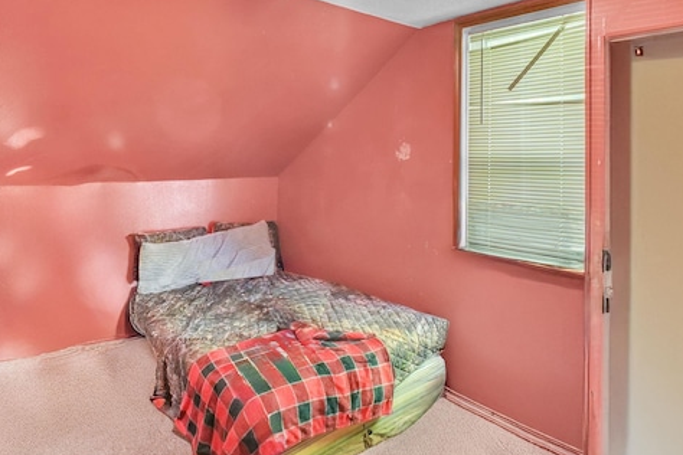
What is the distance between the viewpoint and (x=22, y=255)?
10.1 feet

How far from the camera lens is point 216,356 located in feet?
7.06

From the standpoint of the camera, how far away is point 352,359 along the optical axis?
2.20m

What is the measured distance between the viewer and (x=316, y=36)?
105 inches

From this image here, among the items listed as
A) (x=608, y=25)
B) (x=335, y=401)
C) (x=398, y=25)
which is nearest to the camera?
(x=608, y=25)

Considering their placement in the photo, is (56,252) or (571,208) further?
(56,252)

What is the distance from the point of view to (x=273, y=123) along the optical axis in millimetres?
3355

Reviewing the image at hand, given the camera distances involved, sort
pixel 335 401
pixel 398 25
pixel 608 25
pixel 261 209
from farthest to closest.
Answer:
pixel 261 209 > pixel 398 25 > pixel 335 401 > pixel 608 25

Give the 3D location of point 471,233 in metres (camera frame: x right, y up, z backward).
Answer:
(0.74, -0.03, -2.71)

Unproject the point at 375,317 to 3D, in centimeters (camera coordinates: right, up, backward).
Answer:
(19, -50, -269)

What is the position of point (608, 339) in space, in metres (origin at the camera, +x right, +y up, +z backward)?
(1.09, -0.45, -1.99)

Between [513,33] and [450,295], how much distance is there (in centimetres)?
146

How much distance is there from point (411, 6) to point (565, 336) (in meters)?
1.81

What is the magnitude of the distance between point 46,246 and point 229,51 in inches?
73.1

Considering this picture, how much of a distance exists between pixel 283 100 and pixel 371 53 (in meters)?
0.65

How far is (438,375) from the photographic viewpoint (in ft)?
8.73

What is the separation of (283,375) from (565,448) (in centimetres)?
139

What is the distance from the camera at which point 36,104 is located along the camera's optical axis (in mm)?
2410

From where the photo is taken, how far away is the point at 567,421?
2.30m

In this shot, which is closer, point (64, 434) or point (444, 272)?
point (64, 434)

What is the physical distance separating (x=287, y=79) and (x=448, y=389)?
6.91 ft

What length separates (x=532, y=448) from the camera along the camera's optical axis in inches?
92.4

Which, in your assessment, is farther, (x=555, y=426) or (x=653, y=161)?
(x=555, y=426)
